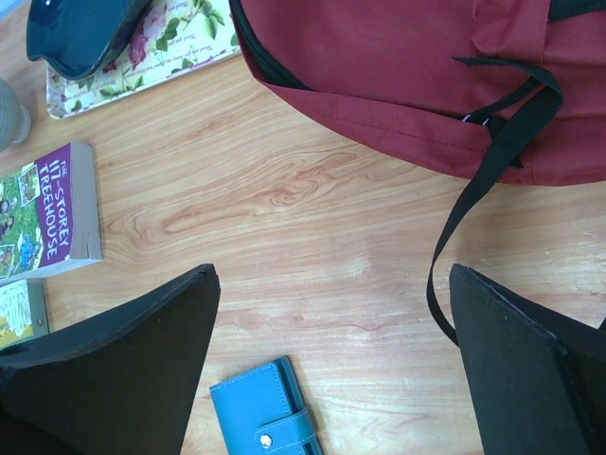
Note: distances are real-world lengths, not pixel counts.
1. Please determine how far apart point x=525, y=259 and point x=106, y=377 are. Roughly is fine.
240 mm
2. In terms of distance from the camera, does point x=382, y=245 exceed point x=530, y=191?
yep
3. Point x=530, y=191 from point x=341, y=247, distance? Roughly is fine.
136 mm
4. Please tell me the depth of point x=341, y=247 as seen from the camera. Roughly is fine.
307 mm
5. how much farther is point x=568, y=176 compared to point x=106, y=377
Roughly is fine.
132 mm
